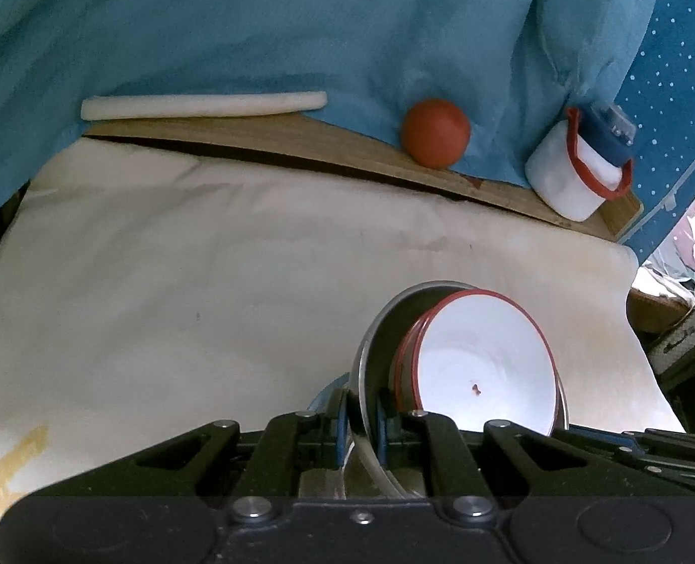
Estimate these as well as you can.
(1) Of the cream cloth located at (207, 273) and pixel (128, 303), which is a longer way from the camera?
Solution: the cream cloth located at (207, 273)
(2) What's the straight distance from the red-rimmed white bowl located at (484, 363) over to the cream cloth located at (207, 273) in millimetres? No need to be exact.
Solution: 200 millimeters
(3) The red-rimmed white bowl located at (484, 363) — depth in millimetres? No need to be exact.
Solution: 185 millimeters
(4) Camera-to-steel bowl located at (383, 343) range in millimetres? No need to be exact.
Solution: 171 millimeters
